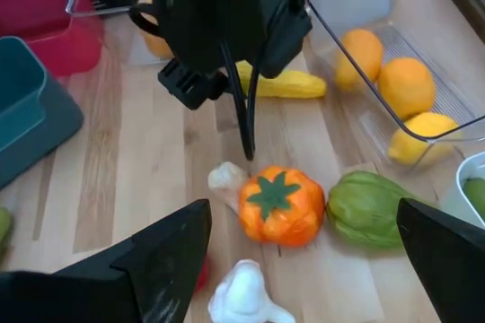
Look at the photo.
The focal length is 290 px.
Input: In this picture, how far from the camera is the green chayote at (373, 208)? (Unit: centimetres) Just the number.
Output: 24.3
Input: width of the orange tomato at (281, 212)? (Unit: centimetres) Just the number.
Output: 7.6
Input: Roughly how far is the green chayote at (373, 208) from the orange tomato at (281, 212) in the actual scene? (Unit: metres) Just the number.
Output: 0.076
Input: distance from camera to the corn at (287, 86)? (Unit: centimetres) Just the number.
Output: 35.2
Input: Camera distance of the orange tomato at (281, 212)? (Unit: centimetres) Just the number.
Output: 24.6
